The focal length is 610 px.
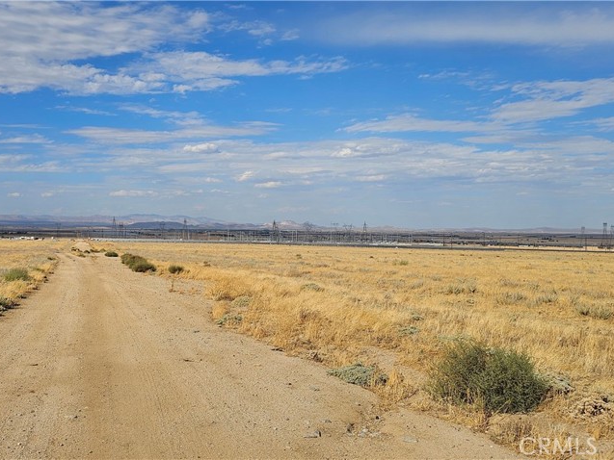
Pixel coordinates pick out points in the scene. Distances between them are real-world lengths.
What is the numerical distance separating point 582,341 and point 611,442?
798 cm

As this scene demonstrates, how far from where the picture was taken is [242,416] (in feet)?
25.0

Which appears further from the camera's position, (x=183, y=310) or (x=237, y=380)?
(x=183, y=310)

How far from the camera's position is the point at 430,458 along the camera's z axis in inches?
255

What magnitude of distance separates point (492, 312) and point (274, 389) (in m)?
13.1

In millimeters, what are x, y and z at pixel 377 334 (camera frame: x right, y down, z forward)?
(1589, 2388, 14112)

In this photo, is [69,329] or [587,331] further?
[587,331]

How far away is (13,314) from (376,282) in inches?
782

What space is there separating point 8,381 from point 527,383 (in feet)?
24.6

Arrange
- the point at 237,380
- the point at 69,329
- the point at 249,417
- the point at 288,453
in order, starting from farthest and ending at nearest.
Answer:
the point at 69,329 > the point at 237,380 > the point at 249,417 > the point at 288,453

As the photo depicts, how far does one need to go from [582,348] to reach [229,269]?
25606 mm

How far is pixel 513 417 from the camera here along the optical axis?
784 cm

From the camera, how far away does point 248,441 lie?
6.73m

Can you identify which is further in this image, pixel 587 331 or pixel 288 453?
pixel 587 331

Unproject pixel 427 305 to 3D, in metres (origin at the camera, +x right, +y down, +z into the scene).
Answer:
(4.12, 2.61, 21.41)

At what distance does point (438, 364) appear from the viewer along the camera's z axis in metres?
9.82

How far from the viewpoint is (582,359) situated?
39.1 ft

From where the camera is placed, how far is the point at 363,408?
8.36m

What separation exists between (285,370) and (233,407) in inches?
103

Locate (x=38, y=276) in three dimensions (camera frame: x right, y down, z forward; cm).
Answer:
(-1312, 229, 2914)

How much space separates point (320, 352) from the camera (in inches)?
477

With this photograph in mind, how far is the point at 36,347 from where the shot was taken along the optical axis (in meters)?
11.8

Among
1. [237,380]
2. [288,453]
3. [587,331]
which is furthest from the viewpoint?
[587,331]
